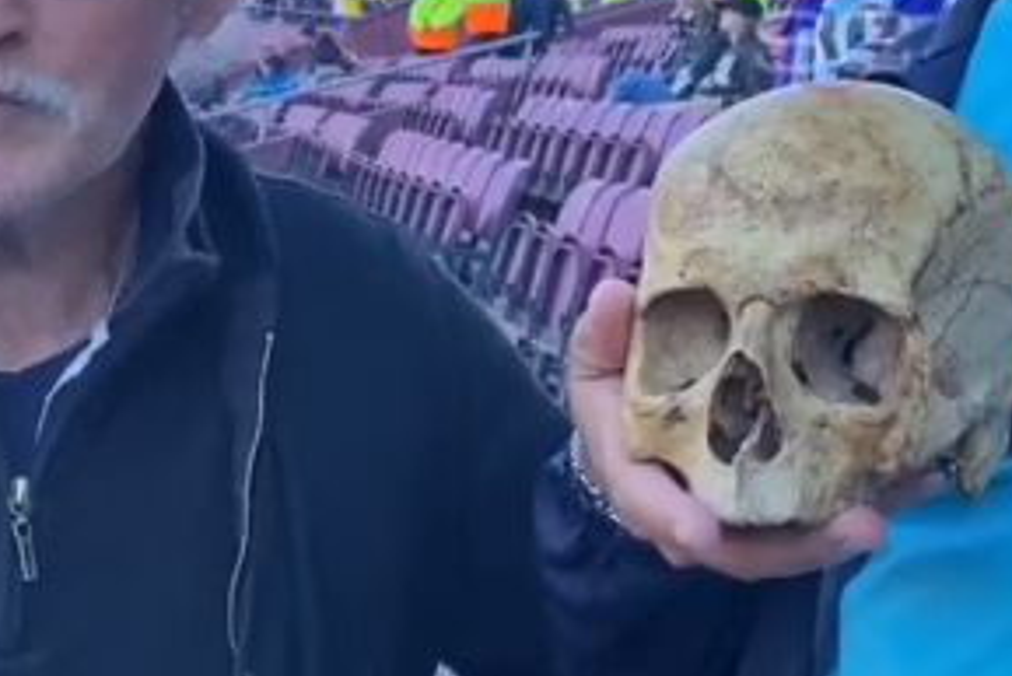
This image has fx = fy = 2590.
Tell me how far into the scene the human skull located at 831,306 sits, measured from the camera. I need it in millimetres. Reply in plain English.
It's about 883 mm away.
